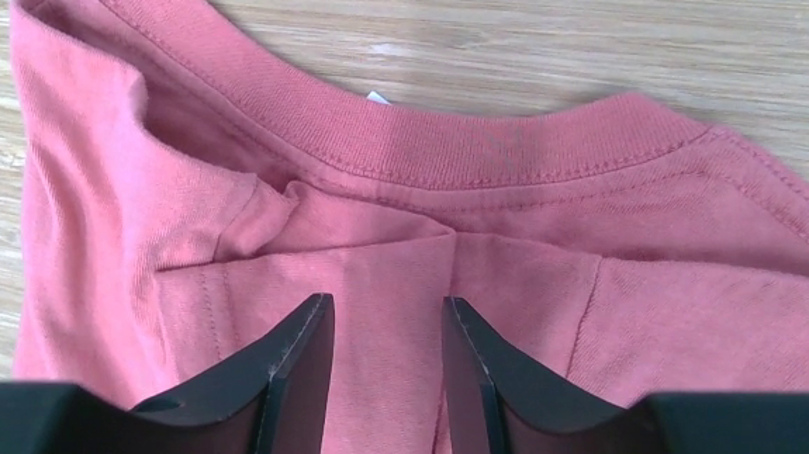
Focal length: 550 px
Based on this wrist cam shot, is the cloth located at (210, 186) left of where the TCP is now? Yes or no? yes
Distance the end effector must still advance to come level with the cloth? roughly 26 millimeters
